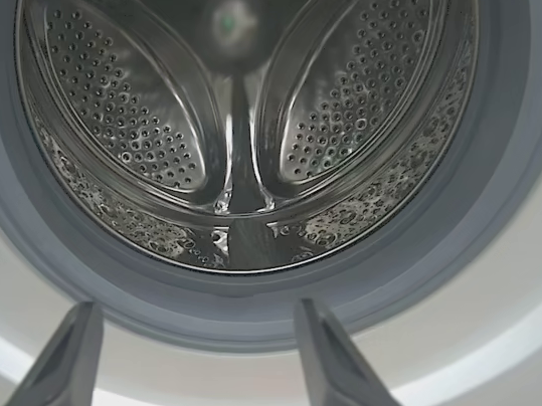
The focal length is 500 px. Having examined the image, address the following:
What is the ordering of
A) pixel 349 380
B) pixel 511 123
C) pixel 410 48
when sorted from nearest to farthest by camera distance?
pixel 349 380 < pixel 511 123 < pixel 410 48

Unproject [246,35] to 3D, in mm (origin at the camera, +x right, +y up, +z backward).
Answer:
(-28, 179, -545)

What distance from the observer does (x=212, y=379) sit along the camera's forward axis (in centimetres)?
34.7

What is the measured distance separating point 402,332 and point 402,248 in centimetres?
5.7

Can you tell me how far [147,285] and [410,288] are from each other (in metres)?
0.170

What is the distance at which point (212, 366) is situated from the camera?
34.2 centimetres

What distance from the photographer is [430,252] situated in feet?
1.024

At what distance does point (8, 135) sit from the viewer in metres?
0.257

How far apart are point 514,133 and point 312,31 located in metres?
0.330

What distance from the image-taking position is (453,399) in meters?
0.348

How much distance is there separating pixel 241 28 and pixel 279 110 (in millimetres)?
107

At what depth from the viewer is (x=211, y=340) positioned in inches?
12.97

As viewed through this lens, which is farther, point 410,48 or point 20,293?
point 410,48

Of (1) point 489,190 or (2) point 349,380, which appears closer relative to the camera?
(2) point 349,380

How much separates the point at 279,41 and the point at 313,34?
0.038 metres

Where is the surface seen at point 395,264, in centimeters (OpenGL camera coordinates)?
(7.7, -4.1, -32.9)

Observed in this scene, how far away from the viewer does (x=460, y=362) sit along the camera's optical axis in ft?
1.158

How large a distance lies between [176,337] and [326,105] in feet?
1.221

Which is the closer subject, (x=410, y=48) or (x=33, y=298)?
(x=33, y=298)

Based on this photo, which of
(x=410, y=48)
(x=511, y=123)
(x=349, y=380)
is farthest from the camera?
(x=410, y=48)

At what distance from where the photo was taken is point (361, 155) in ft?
2.059

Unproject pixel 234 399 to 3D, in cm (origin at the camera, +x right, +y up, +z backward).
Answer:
(-2.7, -14.6, -35.7)

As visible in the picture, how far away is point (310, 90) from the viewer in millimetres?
596
